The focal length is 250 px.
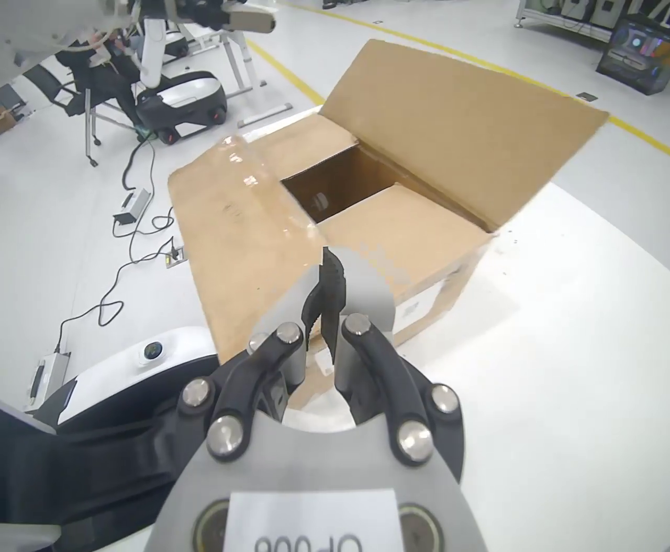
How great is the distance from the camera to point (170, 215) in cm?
147.5

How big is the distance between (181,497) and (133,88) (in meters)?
2.83

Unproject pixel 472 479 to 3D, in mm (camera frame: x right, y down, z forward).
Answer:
(152, 212, 239)

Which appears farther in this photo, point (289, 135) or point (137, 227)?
point (137, 227)

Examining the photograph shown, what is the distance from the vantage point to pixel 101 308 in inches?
47.05

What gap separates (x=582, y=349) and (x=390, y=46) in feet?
1.46

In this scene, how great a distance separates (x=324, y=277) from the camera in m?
0.12

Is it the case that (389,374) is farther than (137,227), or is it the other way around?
(137,227)

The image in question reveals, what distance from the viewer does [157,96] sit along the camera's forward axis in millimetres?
1725

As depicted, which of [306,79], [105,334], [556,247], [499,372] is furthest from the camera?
[306,79]

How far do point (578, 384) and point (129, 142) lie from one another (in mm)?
2981

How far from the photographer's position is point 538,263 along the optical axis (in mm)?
346

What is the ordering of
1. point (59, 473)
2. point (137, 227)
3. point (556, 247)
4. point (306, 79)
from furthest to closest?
point (306, 79)
point (137, 227)
point (59, 473)
point (556, 247)

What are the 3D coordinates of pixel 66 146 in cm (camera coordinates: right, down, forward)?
(-256.1, -123.7, 232.3)

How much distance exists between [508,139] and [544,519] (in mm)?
357

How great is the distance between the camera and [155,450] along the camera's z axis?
0.53 m

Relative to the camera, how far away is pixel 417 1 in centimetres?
336.3

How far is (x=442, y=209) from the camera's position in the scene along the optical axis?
231mm

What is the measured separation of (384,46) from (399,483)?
42.4cm

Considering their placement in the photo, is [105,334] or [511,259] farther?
[105,334]

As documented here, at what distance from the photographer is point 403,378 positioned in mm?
71

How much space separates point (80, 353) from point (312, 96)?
2.31 meters

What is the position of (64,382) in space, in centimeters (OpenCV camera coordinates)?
(-114.5, 49.7, 104.4)
